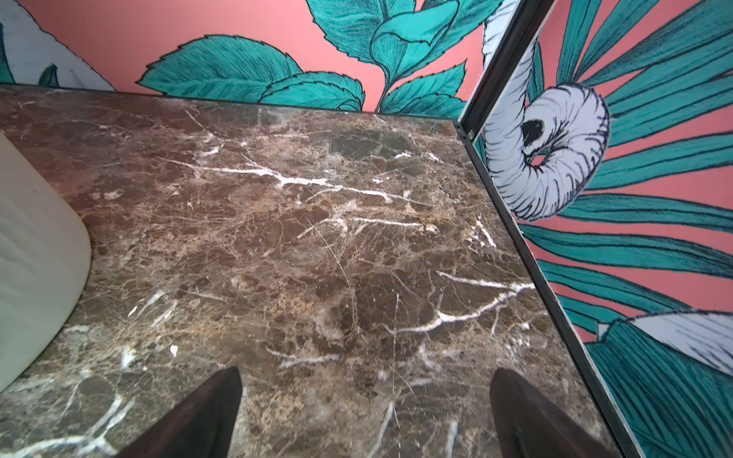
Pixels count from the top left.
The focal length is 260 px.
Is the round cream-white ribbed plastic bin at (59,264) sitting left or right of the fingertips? Left
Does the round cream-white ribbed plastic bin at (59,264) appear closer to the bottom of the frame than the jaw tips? No
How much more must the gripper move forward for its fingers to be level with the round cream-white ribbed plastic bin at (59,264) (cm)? Approx. 10.4 cm
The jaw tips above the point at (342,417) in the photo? Yes
